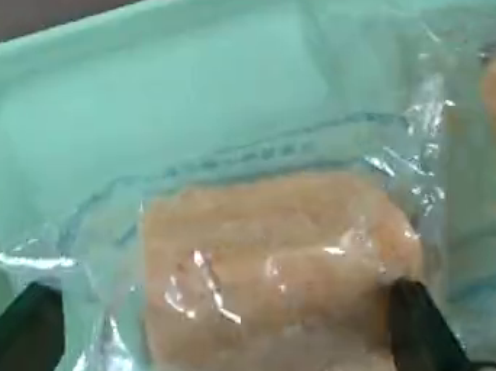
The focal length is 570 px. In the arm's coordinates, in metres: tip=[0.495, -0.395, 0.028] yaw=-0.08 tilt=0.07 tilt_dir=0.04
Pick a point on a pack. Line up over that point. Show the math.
Pack: pixel (273, 252)
Where the gripper would land: (230, 290)
Error right in the picture ≈ 0.011 m
Error up in the picture ≈ 0.018 m
Picture right, in the arm's axes = (cos(yaw), sin(yaw)) = (cos(-0.08), sin(-0.08)) = (0.997, -0.080)
Picture up, in the arm's axes = (-sin(yaw), cos(yaw)) = (0.080, 0.997)
Move = error right × picture right + error up × picture up = 0.011 × (0.997, -0.080) + 0.018 × (0.080, 0.997) = (0.012, 0.017) m
New position = tip + move = (0.495, -0.395) + (0.012, 0.017) = (0.507, -0.378) m
Distance to move = √(0.012² + 0.017²) = 0.021 m
Already lined up (within 0.02 m)? 0.021 ≥ 0.02, so no
